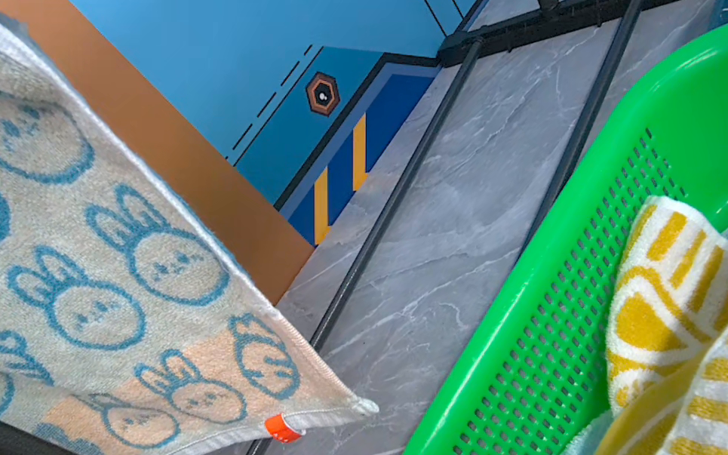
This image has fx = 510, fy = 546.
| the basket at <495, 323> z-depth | 0.276 meters |
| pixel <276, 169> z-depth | 0.601 meters |
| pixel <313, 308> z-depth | 0.564 meters |
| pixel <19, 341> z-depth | 0.249 meters |
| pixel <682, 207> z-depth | 0.290 meters |
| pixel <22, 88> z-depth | 0.185 meters |
